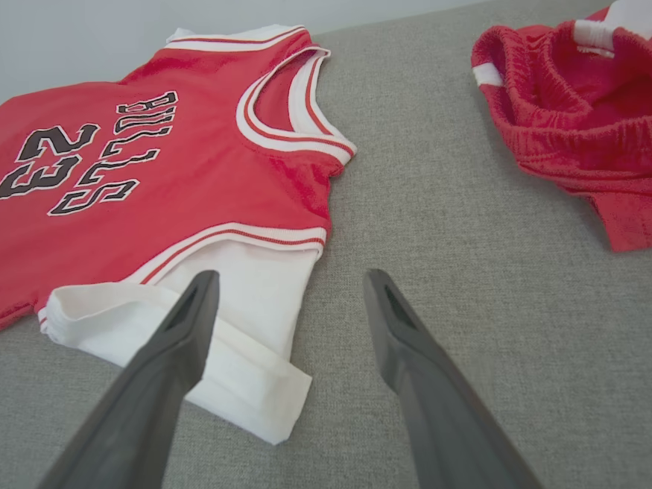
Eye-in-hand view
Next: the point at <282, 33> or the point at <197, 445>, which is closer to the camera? the point at <197, 445>
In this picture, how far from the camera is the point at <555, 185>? about 18.8 cm
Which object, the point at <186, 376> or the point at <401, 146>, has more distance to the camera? the point at <401, 146>
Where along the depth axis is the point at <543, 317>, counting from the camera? about 15.6 cm
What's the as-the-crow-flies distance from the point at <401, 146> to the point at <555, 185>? about 8.2 cm
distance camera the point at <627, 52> about 16.8 cm
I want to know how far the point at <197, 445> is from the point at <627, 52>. about 26.1 cm
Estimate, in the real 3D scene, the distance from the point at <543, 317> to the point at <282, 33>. about 32.4 cm
